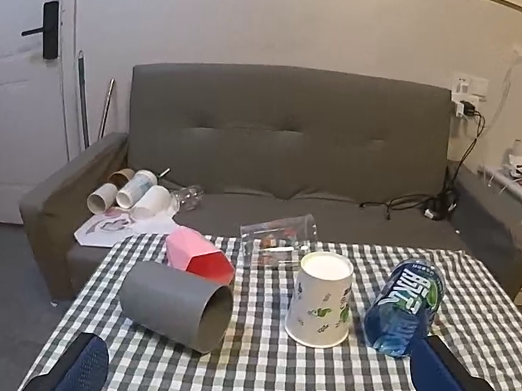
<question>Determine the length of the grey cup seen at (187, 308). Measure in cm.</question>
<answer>11.8</answer>
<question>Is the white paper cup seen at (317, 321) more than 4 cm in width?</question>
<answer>yes</answer>
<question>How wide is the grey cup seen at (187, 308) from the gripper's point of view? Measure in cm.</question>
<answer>6.5</answer>
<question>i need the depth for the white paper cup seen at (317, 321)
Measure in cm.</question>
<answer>35.9</answer>
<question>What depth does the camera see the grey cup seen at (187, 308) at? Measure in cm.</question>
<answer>32.6</answer>
